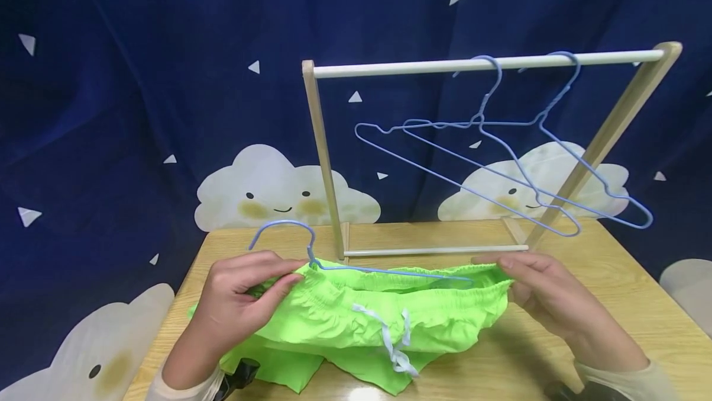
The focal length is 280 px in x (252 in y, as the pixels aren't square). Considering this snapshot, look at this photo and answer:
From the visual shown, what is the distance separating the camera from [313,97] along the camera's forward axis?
0.352 m

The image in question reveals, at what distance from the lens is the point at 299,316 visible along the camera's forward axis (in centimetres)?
34.1

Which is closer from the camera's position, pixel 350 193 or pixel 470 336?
pixel 470 336

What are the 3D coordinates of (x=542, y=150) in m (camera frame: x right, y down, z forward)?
(0.376, -0.111, 0.578)

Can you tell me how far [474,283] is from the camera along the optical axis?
37.8cm

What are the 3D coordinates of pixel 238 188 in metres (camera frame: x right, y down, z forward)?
(-0.271, -0.030, 0.649)

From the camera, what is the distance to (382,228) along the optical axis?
0.729 m

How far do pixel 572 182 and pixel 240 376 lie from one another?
60.0 centimetres

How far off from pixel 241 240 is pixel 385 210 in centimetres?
36.2

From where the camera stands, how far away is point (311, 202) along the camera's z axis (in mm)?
670

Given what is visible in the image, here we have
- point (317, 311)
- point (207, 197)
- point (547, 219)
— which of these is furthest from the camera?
point (207, 197)

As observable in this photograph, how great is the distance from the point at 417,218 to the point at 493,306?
367 mm

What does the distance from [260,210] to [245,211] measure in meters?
0.040

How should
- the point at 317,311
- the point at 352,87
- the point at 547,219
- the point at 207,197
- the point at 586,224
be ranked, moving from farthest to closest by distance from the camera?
the point at 586,224, the point at 207,197, the point at 547,219, the point at 352,87, the point at 317,311

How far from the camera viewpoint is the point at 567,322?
321mm

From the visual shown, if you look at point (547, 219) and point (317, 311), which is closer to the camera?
point (317, 311)

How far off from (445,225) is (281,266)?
0.518 metres

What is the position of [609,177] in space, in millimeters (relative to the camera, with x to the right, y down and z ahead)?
(542, -55, 615)

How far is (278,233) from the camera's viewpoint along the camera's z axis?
2.399 ft

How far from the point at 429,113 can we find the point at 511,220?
0.408 m

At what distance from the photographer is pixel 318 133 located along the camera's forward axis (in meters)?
0.396

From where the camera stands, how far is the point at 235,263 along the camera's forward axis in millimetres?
301
